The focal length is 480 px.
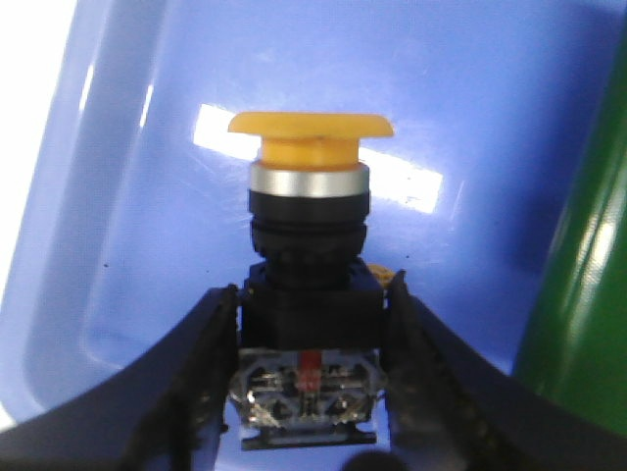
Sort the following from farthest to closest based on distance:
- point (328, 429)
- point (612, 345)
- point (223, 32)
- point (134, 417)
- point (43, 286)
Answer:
point (223, 32) → point (43, 286) → point (612, 345) → point (328, 429) → point (134, 417)

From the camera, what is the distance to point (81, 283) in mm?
207

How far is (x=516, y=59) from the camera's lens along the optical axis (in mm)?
211

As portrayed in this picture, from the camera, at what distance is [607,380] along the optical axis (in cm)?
15.5

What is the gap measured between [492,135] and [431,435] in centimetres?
15.9

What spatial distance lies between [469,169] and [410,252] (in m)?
0.04

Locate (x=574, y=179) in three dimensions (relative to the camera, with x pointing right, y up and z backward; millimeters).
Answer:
(88, 12, -164)

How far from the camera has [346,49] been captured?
210 mm

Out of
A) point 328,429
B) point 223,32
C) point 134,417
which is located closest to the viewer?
point 134,417

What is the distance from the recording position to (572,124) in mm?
212

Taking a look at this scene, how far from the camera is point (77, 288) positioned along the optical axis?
0.21m

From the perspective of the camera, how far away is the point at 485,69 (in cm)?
21.1

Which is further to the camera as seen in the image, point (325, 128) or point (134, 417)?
point (325, 128)

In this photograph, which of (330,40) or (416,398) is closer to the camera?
(416,398)

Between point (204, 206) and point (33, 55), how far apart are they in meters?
0.09

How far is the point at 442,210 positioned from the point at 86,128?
151 mm

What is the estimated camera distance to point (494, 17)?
210mm

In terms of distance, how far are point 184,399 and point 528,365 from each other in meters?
0.13

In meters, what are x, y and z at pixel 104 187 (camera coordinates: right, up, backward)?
(-0.088, 0.011, -0.202)

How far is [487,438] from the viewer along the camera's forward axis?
6.7 cm

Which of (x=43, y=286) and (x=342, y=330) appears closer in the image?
(x=342, y=330)

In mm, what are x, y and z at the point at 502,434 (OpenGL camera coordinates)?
(25, -29, -64)

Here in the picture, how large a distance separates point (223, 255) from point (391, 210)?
79 millimetres
